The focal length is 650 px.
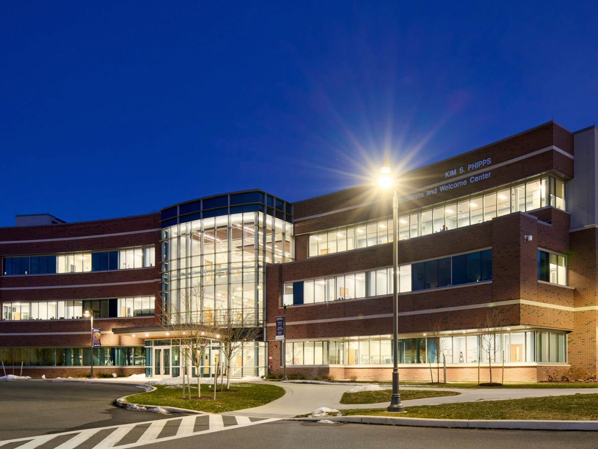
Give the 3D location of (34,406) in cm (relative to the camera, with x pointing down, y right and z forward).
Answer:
(644, -932, 2354)

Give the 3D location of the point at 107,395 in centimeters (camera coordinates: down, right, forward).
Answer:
(779, -866, 3009)

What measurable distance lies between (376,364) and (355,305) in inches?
172

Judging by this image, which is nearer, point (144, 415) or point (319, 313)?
point (144, 415)

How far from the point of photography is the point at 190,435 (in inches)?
583

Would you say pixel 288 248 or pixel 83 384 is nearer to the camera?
pixel 83 384

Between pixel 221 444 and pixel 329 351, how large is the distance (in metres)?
34.9

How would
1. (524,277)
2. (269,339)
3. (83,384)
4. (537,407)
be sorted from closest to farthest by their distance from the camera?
(537,407)
(524,277)
(83,384)
(269,339)

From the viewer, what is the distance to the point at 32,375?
61391 millimetres

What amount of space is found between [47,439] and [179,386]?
75.6ft

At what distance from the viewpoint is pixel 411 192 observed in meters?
46.4

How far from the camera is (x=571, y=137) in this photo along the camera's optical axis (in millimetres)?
39592

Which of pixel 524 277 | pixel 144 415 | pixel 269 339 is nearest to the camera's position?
pixel 144 415

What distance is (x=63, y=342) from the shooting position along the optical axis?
6152 cm

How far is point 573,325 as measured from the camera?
38.0 meters

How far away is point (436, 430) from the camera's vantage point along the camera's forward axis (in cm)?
1476

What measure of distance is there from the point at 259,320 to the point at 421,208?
16.2 meters

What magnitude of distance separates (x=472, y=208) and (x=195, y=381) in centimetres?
2187

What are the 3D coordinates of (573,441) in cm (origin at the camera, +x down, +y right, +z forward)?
(407, 514, 1189)

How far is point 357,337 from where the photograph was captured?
45229mm

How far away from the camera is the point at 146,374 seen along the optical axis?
56.4 metres

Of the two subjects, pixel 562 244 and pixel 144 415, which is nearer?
pixel 144 415

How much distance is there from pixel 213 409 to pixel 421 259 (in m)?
23.2
